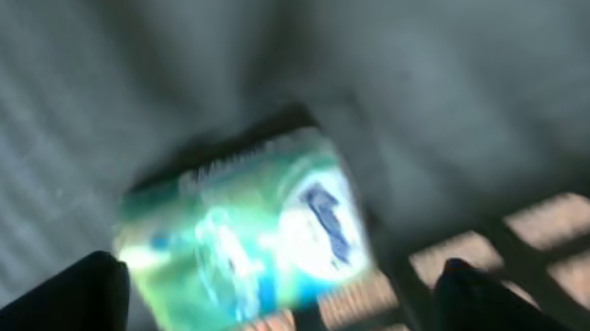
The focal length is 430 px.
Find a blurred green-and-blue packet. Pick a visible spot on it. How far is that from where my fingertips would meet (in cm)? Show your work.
Where the fingertips would meet: at (274, 278), depth ~ 9.5 cm
Blurred green-and-blue packet: at (244, 232), depth ~ 12.3 cm
Ahead = object depth - fingertip depth = 12.3 - 9.5 = 2.8 cm
Right of the fingertips ~ -0.9 cm
Down from the fingertips ~ -0.3 cm
Distance = sqrt(ahead**2 + right**2 + down**2) = sqrt(2.8**2 + (-0.9)**2 + (-0.3)**2) = 3.0 cm
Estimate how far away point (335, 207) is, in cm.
12.4
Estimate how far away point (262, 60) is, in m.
0.137
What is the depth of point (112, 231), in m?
0.157
